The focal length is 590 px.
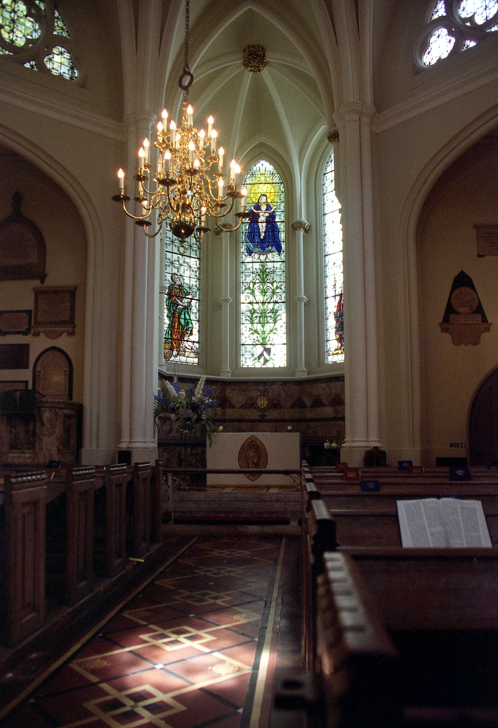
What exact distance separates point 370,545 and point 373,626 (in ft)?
7.23

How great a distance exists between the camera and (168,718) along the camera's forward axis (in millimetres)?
2381

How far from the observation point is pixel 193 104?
12.2m

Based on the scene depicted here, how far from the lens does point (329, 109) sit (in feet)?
32.6

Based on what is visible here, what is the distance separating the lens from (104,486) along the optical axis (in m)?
5.16

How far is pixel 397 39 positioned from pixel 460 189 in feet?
8.47

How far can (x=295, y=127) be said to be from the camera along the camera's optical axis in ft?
42.6

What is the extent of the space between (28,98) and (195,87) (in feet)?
14.3

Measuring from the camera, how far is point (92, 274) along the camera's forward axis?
362 inches

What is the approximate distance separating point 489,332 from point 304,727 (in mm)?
7961

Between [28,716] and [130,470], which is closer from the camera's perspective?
[28,716]

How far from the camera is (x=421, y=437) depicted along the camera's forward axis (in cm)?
859

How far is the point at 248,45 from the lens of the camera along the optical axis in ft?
37.9

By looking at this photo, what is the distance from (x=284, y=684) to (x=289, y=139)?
43.8 ft

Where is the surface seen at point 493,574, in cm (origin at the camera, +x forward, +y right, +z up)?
(154, 64, -55)

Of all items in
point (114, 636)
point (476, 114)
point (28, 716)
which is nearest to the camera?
point (28, 716)

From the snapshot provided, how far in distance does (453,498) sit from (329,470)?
11.0ft

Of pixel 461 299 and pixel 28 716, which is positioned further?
pixel 461 299

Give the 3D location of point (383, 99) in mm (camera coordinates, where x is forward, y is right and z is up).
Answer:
(9133, 2098, 4113)

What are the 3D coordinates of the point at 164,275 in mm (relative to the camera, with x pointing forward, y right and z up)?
(11750, -1688, 1776)

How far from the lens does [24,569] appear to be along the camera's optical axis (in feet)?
10.2

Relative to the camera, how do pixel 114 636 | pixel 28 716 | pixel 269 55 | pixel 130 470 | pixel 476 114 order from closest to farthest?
pixel 28 716
pixel 114 636
pixel 130 470
pixel 476 114
pixel 269 55

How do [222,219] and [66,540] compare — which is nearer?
[66,540]
